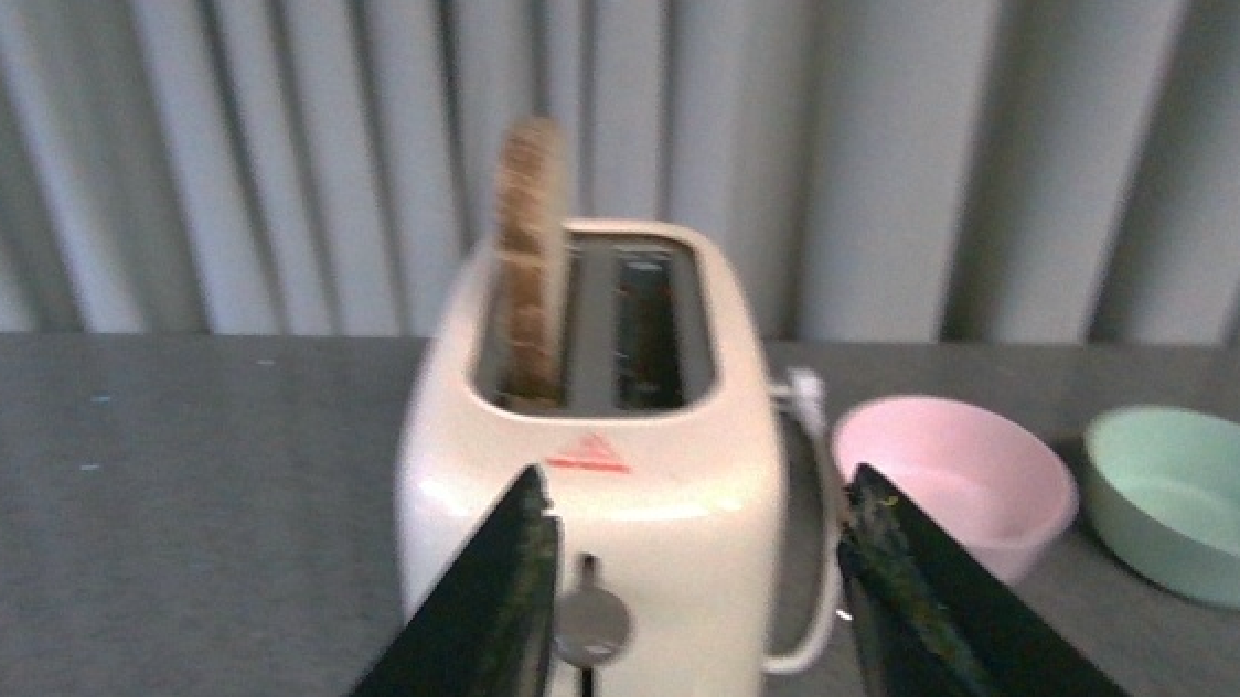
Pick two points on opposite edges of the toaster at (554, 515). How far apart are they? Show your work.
Real size ≈ 11.7 cm
Edge pixels: (396, 515), (784, 515)
Apparent size = 784 - 396 = 388 px
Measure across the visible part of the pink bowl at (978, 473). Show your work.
Real size ≈ 11.4 cm
Edge pixels: (861, 407), (1058, 533)
Apparent size = √((1058 - 861)² + (533 - 407)²) = 234 px
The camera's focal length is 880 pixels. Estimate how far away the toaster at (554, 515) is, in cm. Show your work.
Depth = focal length × real size / apparent size = 880 × 11.7 / 388 = 26.5 cm
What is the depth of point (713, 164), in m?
0.56
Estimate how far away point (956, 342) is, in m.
0.67
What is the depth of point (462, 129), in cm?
55.3
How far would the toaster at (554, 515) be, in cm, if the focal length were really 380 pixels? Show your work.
Depth = focal length × real size / apparent size = 380 × 11.7 / 388 = 11.5 cm
